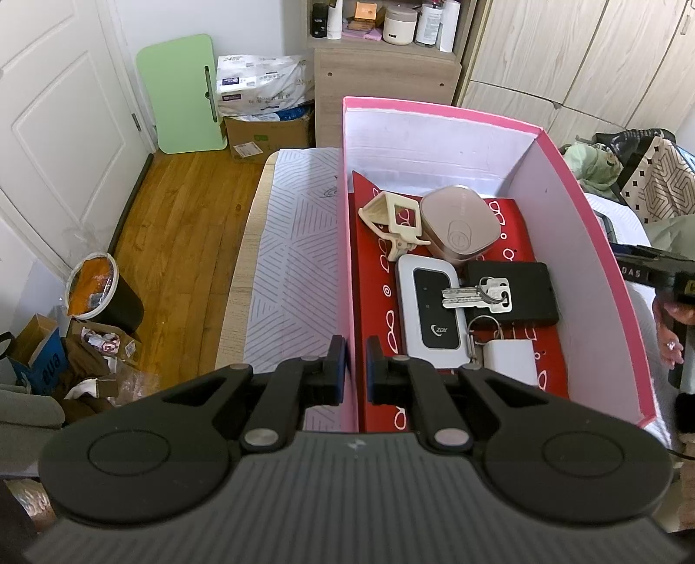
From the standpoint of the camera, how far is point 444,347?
24.6 cm

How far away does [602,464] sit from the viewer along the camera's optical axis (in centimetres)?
4.1

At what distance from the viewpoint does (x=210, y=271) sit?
39.84 inches

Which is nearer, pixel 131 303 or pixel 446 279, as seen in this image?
pixel 446 279

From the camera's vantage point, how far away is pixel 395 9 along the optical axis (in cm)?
73.5

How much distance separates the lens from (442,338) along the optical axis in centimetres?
25.0

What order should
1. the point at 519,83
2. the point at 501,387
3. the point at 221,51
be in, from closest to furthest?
the point at 501,387, the point at 519,83, the point at 221,51

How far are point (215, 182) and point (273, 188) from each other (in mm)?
971

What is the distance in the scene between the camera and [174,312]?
936 millimetres

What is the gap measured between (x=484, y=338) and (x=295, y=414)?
24.2 centimetres

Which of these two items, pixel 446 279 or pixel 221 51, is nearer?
pixel 446 279

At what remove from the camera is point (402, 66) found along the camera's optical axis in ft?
2.726

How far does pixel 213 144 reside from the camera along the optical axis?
1244 millimetres

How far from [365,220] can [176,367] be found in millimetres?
869

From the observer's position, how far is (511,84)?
0.843m

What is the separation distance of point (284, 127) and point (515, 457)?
47.72 inches

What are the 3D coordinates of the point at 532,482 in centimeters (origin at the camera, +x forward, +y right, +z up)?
(4.3, 3.1, -3.9)

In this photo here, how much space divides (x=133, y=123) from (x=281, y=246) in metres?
1.248

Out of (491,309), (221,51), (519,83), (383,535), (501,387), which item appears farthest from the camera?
(221,51)

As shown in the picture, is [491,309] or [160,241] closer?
[491,309]

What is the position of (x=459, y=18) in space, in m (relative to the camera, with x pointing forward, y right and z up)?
(0.752, 0.299, 0.734)

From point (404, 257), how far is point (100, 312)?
3.033 ft

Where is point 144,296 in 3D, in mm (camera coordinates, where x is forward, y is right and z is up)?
(948, -720, -108)
